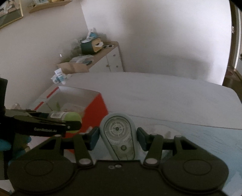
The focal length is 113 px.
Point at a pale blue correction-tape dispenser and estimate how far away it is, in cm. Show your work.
Pixel: (117, 134)
Edges: (102, 139), (136, 134)
Apparent size = sqrt((136 - 102)**2 + (139 - 134)**2) = 34 px
Real size ~ 4.1 cm
Depth = focal length * real size / apparent size = 113 * 4.1 / 34 = 13.6 cm
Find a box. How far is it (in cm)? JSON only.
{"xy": [95, 108], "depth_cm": 36.3}
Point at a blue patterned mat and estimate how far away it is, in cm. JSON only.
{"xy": [196, 139], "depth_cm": 27.9}
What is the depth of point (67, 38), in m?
0.899
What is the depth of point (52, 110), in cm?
48.6
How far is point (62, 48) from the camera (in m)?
0.783
